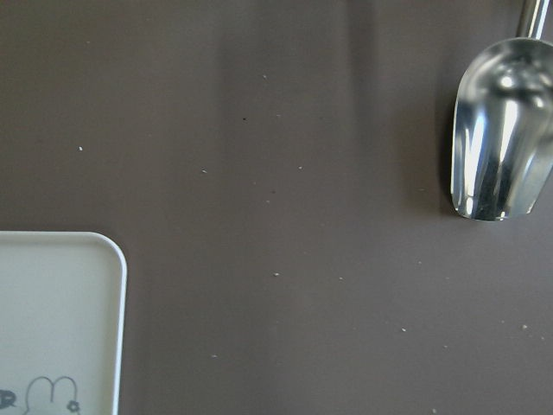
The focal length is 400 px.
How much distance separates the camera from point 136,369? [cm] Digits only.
33.8
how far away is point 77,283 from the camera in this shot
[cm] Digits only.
34.5
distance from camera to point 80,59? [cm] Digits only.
37.3
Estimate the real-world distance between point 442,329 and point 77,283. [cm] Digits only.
31.7
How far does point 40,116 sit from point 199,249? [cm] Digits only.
19.3
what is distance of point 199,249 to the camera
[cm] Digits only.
35.0
